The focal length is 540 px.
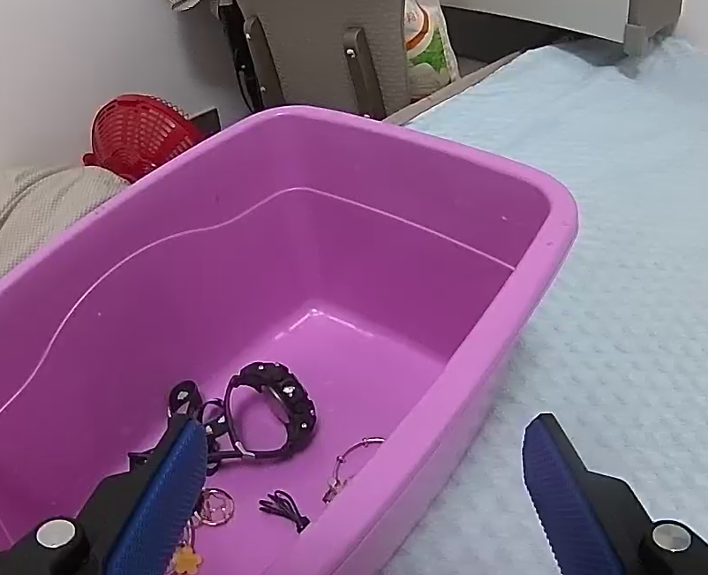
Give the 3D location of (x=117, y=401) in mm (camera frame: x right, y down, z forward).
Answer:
(-172, 82, 363)

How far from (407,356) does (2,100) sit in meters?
1.08

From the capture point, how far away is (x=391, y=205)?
1.254 feet

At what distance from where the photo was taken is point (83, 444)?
1.129 ft

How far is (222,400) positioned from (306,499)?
0.11 m

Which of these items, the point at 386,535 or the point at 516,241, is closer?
the point at 386,535

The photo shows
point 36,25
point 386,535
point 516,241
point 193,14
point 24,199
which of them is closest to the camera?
point 386,535

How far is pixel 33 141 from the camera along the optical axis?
41.93 inches

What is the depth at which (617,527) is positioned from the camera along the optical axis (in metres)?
0.07

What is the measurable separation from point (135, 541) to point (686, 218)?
0.64 metres

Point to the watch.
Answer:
[273,412]

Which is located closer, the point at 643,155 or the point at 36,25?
the point at 643,155

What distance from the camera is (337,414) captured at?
41.0cm

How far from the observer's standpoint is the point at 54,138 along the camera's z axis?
110.4cm

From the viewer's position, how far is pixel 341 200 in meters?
0.41

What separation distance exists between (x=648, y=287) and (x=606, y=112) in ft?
1.27

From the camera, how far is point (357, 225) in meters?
0.41

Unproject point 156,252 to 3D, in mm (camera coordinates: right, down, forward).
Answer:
(-135, -25, 356)
